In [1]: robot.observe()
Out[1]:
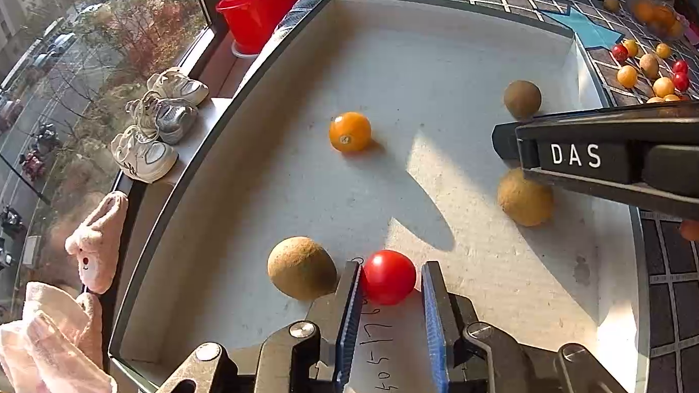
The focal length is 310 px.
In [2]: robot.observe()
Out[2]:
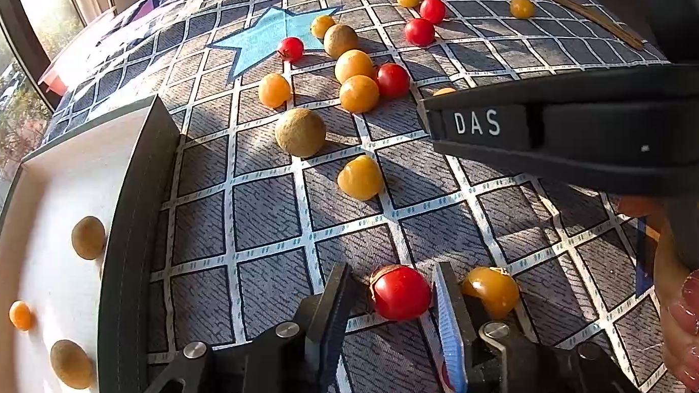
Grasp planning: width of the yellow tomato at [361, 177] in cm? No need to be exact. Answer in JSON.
{"estimate_cm": 2}
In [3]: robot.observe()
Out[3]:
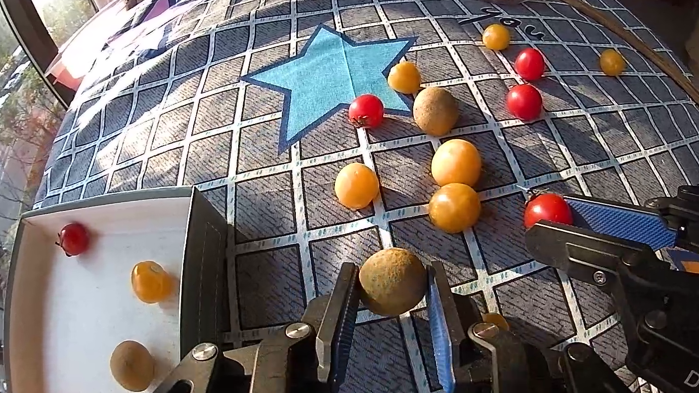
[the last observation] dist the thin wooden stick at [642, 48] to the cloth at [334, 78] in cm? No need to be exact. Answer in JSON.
{"estimate_cm": 34}
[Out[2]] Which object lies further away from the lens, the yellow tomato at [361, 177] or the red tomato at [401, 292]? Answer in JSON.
{"estimate": "yellow tomato"}
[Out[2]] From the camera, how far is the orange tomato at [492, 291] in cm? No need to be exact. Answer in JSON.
{"estimate_cm": 11}
